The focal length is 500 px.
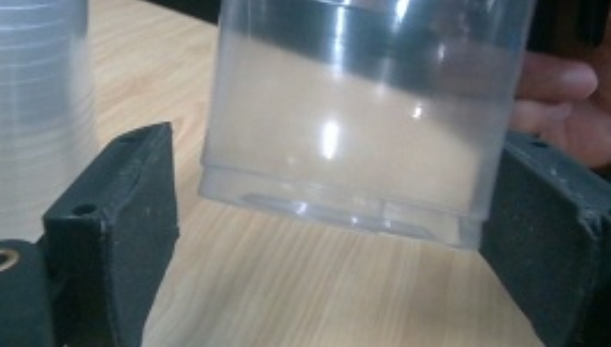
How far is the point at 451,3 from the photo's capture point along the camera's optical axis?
0.297 feet

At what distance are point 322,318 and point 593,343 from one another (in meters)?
0.203

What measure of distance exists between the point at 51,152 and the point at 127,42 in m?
0.401

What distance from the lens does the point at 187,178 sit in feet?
1.127

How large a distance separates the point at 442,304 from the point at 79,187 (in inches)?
10.44

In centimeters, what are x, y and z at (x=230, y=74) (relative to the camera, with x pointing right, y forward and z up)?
(-1.5, 10.1, 2.0)

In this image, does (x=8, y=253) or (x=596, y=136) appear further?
(x=596, y=136)

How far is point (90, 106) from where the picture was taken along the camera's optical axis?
0.161 m

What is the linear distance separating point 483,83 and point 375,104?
0.82 inches

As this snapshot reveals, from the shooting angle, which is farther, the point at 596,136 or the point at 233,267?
the point at 233,267

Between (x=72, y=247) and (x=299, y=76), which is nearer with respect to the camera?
(x=72, y=247)

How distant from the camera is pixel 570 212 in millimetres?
78

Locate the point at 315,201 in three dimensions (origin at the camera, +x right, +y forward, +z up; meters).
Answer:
(0.002, 0.101, -0.005)

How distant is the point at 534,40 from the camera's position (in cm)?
17.5

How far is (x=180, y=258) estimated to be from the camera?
281 millimetres

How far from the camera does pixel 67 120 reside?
148 mm

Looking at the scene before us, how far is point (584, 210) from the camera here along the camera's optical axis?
2.99 inches
